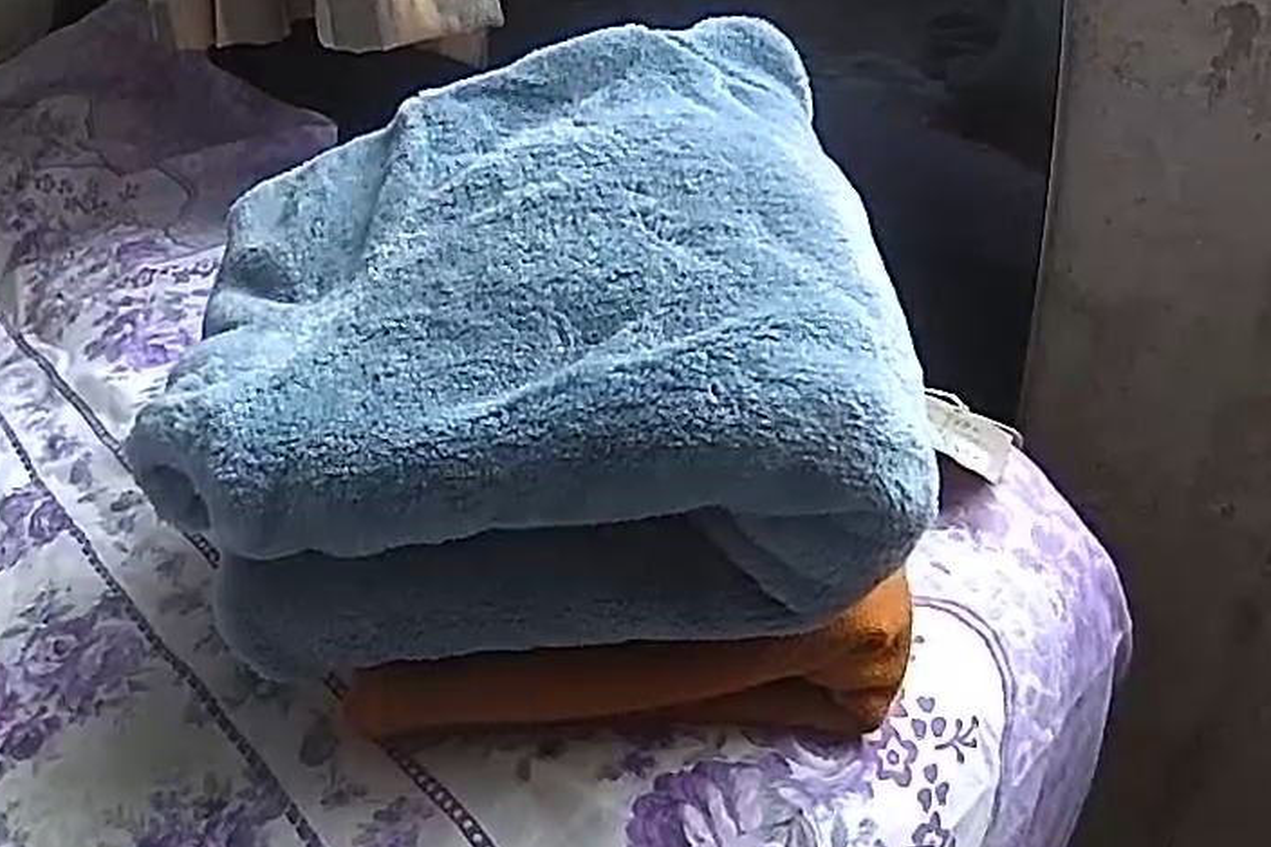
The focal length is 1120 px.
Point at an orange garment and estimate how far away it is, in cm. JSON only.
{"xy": [649, 681], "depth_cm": 27.0}
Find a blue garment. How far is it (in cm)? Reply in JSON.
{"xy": [560, 344], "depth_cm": 25.2}
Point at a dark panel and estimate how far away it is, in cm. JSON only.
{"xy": [936, 129], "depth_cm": 49.8}
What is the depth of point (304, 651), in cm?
26.8
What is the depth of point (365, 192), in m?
0.325
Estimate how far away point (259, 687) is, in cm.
31.9
